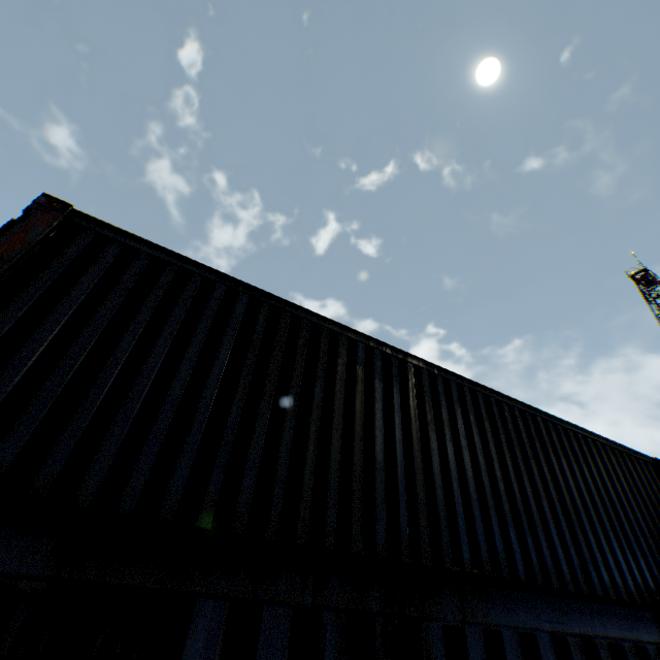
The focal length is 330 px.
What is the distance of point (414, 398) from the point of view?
4.75 meters

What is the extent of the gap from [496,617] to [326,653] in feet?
3.74

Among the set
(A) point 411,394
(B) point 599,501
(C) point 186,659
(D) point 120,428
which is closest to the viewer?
(C) point 186,659

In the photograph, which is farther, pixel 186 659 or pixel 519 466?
pixel 519 466

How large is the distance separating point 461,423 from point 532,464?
4.88ft

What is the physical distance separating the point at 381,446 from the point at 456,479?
1203mm

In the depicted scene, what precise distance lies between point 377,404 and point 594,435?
17.9 ft

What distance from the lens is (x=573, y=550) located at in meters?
4.67

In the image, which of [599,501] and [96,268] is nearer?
[96,268]

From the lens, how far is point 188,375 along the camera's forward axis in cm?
332

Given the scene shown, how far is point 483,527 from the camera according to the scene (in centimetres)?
413

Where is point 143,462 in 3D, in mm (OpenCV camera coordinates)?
(-1548, 1102, 2744)

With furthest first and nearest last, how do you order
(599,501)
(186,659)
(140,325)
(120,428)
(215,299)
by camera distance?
1. (599,501)
2. (215,299)
3. (140,325)
4. (120,428)
5. (186,659)

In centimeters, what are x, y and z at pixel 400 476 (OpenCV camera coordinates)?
(84, 174, 391)

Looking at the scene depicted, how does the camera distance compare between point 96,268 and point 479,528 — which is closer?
point 96,268

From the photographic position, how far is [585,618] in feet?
7.45

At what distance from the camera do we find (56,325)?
2980 millimetres

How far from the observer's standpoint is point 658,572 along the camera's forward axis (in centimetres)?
537

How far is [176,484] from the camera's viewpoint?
2.78 meters

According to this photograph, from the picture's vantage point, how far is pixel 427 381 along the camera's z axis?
5105mm

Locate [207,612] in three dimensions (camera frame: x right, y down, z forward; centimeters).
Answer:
(-50, 116, 136)

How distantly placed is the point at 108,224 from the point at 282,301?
218 centimetres

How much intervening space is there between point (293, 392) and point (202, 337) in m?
1.18
